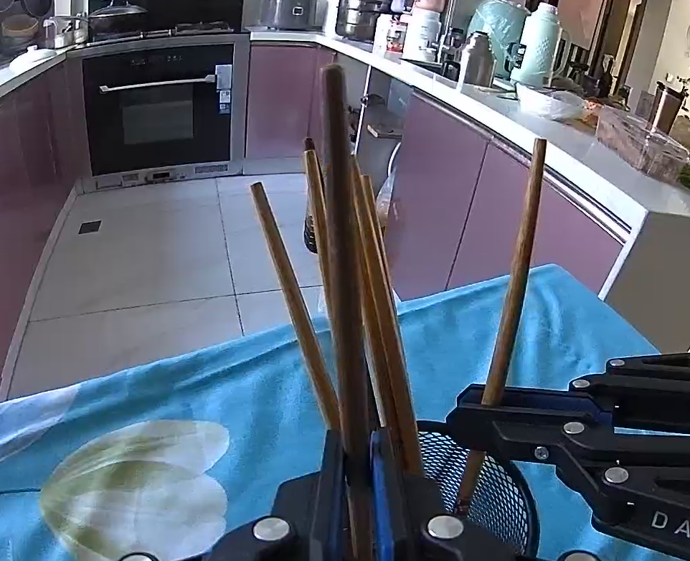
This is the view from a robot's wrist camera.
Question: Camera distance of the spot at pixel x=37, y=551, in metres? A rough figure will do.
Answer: Somewhere near 0.17 m.

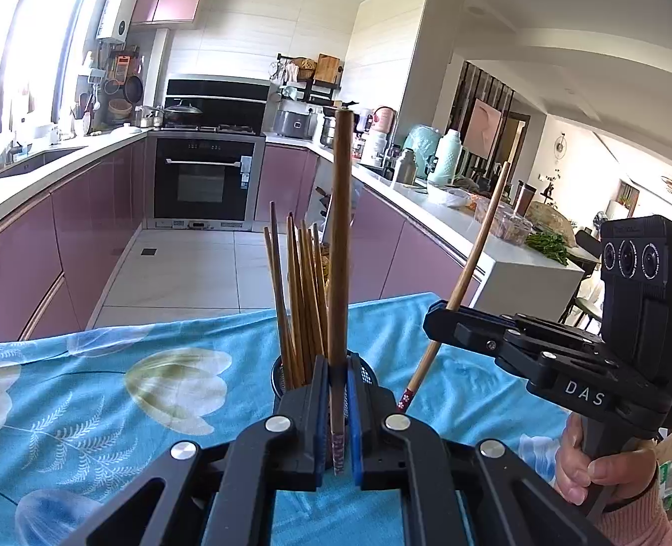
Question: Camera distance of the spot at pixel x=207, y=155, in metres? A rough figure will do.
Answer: Somewhere near 2.00 m.

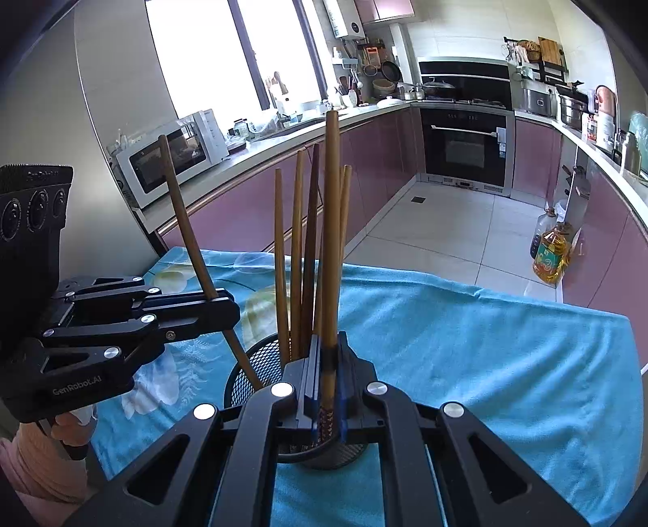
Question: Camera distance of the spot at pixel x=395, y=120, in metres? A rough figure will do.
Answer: Somewhere near 1.55 m.

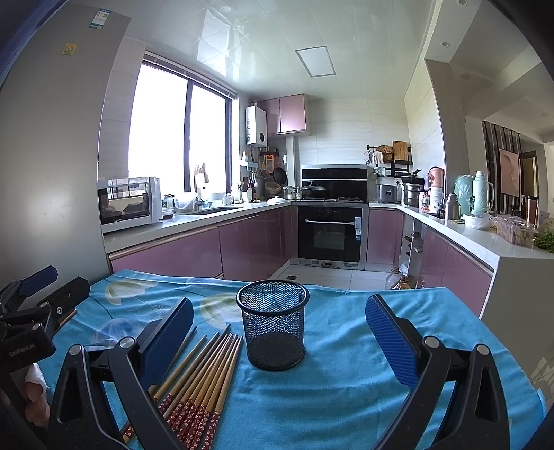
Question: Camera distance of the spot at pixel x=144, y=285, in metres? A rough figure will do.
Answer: Somewhere near 0.47 m.

